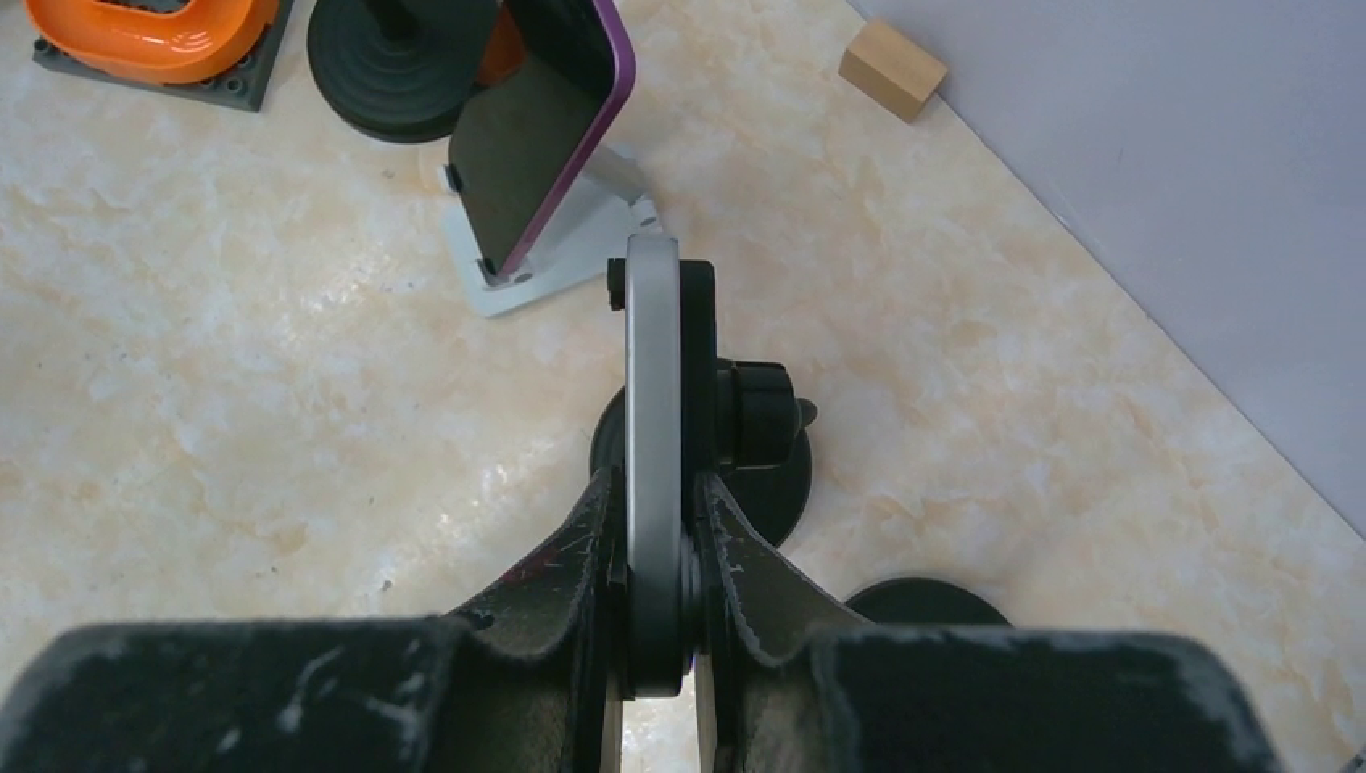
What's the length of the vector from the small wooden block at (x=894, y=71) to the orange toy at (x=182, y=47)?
~382mm
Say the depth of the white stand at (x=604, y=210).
~373mm
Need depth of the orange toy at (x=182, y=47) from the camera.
~372mm
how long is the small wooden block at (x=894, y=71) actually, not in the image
~50mm
